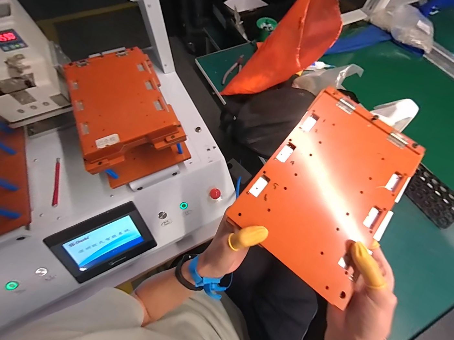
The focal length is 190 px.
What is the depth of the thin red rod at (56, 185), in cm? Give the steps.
Edges: (59, 158), (54, 206)
True span ≈ 12.2 cm
Span in the image = √((59 - 54)² + (206 - 158)²) = 48 px
Distance from the camera = focal length · true span / span in the image = 190 · 12.2 / 48 = 48.3 cm
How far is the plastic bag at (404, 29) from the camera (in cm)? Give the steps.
Edges: (374, 9), (431, 50)
True span ≈ 28.1 cm
Span in the image = √((431 - 374)² + (50 - 9)²) = 70 px
Distance from the camera = focal length · true span / span in the image = 190 · 28.1 / 70 = 76.3 cm
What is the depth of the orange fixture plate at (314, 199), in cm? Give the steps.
Edges: (397, 132), (292, 275)
True span ≈ 23.7 cm
Span in the image = √((397 - 292)² + (275 - 132)²) = 177 px
Distance from the camera = focal length · true span / span in the image = 190 · 23.7 / 177 = 25.4 cm
